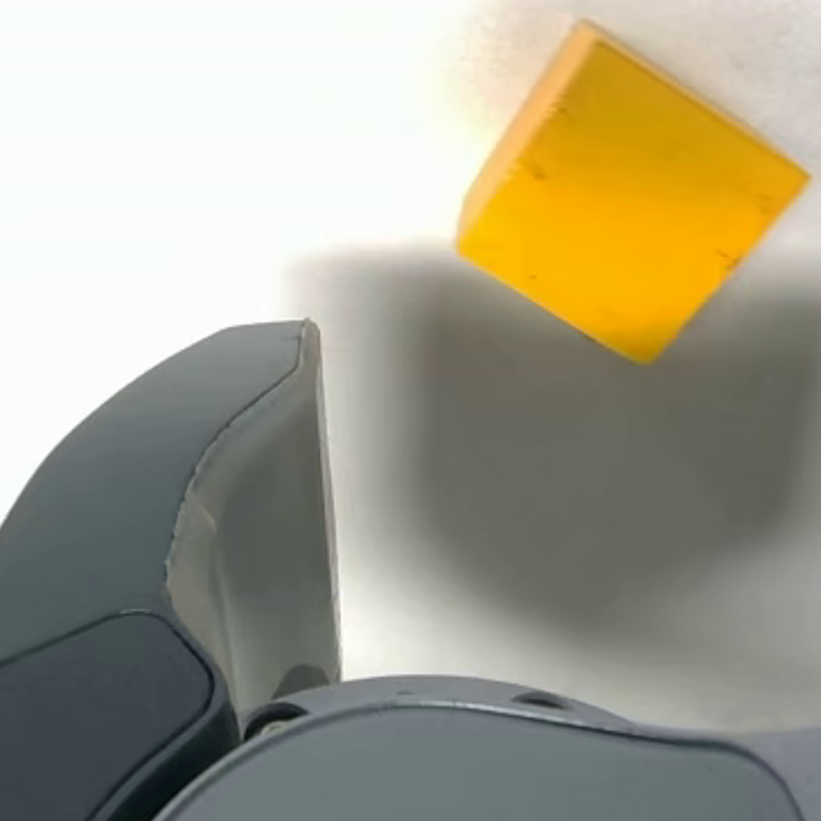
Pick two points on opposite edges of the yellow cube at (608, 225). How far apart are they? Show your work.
True size ≈ 4.0 cm
Edge pixels: (551, 310), (695, 97)
Size in pixels = sqrt((695 - 551)^2 + (310 - 97)^2) = 257 px
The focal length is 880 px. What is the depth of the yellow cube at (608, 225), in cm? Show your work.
Distance = focal length * true size / size in pixels = 880 * 4.0 / 257 = 13.7 cm
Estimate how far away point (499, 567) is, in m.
0.231
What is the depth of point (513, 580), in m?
0.232
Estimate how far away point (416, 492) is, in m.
0.225
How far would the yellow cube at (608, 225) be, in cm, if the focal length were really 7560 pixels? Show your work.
Distance = focal length * true size / size in pixels = 7560 * 4.0 / 257 = 117.7 cm
